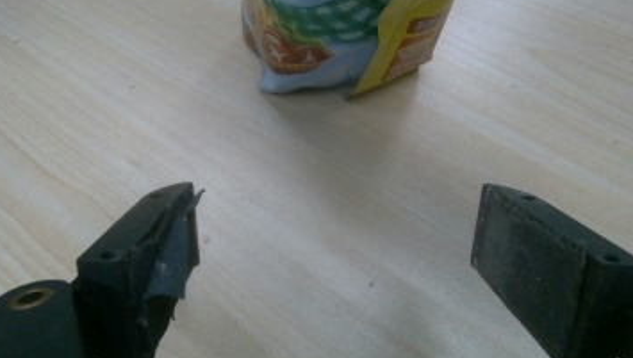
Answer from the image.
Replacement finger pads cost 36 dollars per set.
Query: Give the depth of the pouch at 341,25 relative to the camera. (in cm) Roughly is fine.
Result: 13cm
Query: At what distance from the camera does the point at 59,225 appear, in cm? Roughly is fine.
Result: 14cm
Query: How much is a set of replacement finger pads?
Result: 36 dollars
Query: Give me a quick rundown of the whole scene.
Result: A colorful packet with blue, green and yellow printing sits on a light tabletop, cut off by the top edge of the photo. Two black gripper fingers come in from the lower left and lower right, with nothing between them but bare table.
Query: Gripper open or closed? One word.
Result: Open
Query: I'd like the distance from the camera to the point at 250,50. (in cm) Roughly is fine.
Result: 19cm
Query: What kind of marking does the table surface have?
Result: The table has a pale wood-grain pattern with a few small dark specks.
